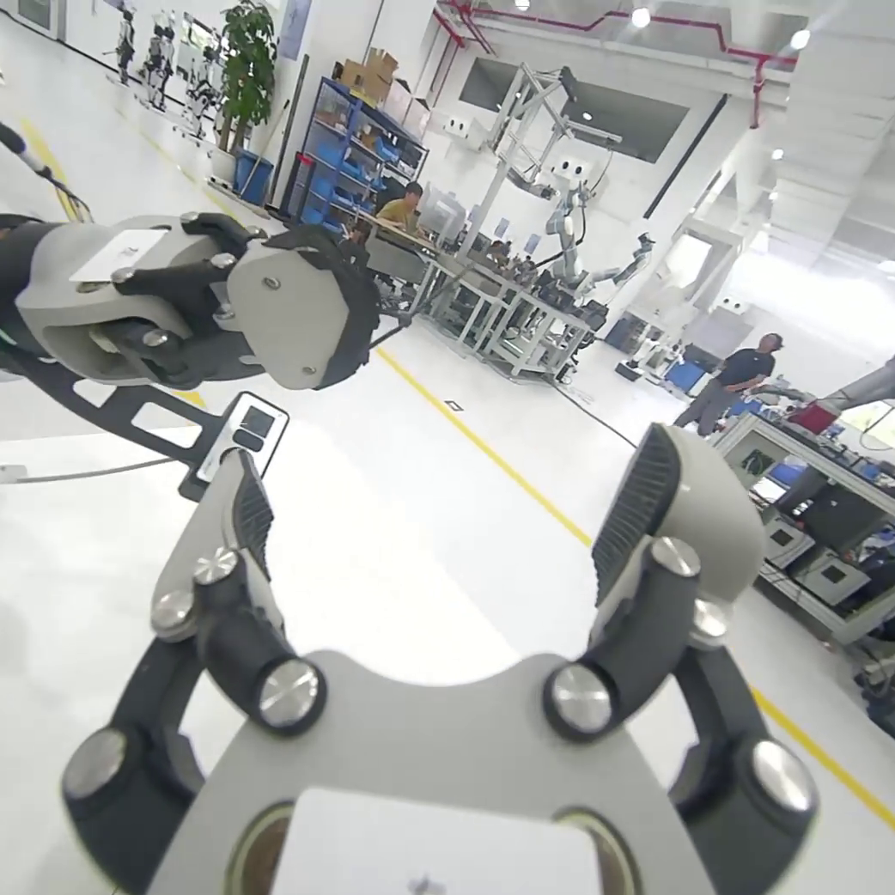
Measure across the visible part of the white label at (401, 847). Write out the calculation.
True size ~ 3.3 cm
Endpoints: (284, 847), (593, 847)
Size in pixels = 593 - 284 = 309 px
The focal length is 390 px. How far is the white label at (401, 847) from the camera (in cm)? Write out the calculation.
Depth = focal length * true size / size in pixels = 390 * 3.3 / 309 = 4.2 cm
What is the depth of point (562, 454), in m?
2.999
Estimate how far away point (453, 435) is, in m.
2.409
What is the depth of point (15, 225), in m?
0.156
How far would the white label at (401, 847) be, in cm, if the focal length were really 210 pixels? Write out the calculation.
Depth = focal length * true size / size in pixels = 210 * 3.3 / 309 = 2.2 cm
